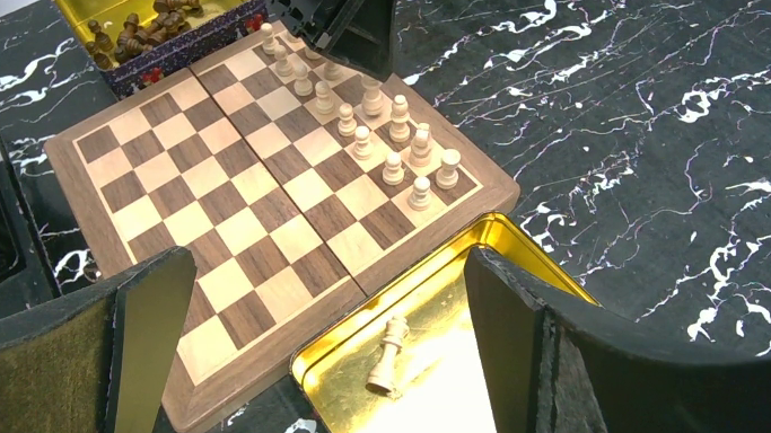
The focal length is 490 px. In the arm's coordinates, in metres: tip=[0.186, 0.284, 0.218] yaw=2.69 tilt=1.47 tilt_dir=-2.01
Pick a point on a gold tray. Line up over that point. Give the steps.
Gold tray: pixel (395, 431)
Spot straight below the gripper: (367, 400)
Offset right in the image ~ 0.017 m
Offset up in the image ~ -0.019 m
Image right, in the arm's axes = (cos(yaw), sin(yaw)) = (cos(2.69), sin(2.69)) = (-0.900, 0.436)
Image up, in the arm's axes = (-sin(yaw), cos(yaw)) = (-0.436, -0.900)
Move = offset right * image right + offset up * image up = 0.017 * (-0.900, 0.436) + (-0.019) * (-0.436, -0.900) = (-0.007, 0.025) m
Goal = tip + move = (0.186, 0.284) + (-0.007, 0.025) = (0.179, 0.309) m
Length of the move = sqrt((-0.007)**2 + 0.025**2) = 0.026 m
Lined up already (within 0.02 m)? 0.026 >= 0.02, so no
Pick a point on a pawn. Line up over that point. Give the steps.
Pawn: pixel (419, 201)
Spot straight below the gripper: (367, 400)
Offset right in the image ~ 0.043 m
Offset up in the image ~ 0.129 m
Image right, in the arm's axes = (cos(yaw), sin(yaw)) = (cos(2.69), sin(2.69)) = (-0.900, 0.436)
Image up, in the arm's axes = (-sin(yaw), cos(yaw)) = (-0.436, -0.900)
Move = offset right * image right + offset up * image up = 0.043 * (-0.900, 0.436) + 0.129 * (-0.436, -0.900) = (-0.095, -0.097) m
Goal = tip + move = (0.186, 0.284) + (-0.095, -0.097) = (0.091, 0.187) m
Length of the move = sqrt((-0.095)**2 + (-0.097)**2) = 0.136 m
Lined up already (within 0.02 m)? 0.136 >= 0.02, so no
